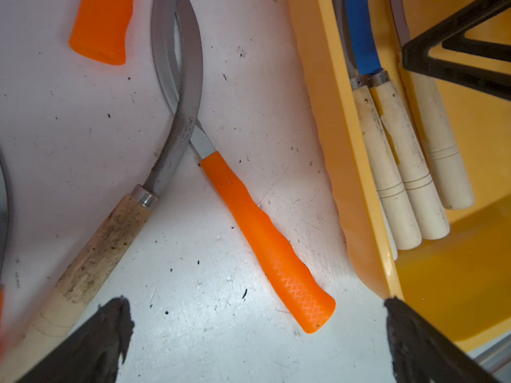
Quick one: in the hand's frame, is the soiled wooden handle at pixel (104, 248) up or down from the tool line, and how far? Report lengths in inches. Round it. For the arm to point straight at the soiled wooden handle at pixel (104, 248), its up/down shift in the tool frame is 1 in down.
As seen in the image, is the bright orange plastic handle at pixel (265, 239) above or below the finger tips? The bright orange plastic handle at pixel (265, 239) appears above the finger tips in the image.
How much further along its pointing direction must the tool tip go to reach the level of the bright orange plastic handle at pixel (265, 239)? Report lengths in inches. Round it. 3 in forward.
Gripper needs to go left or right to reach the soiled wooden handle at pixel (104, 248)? Looks like left.
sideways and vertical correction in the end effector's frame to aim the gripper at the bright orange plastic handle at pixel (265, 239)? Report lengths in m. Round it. Move the gripper 0.01 m right and 0.04 m down.
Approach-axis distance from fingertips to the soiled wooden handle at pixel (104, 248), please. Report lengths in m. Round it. 0.06 m or so.
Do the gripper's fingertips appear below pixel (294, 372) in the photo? No.
